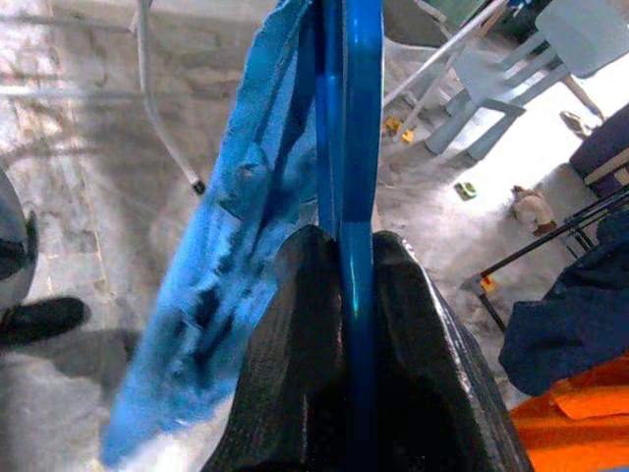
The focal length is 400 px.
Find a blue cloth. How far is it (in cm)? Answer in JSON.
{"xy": [562, 334], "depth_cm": 52.1}
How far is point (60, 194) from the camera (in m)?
0.804
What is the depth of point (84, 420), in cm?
64.1
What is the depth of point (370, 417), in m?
0.064
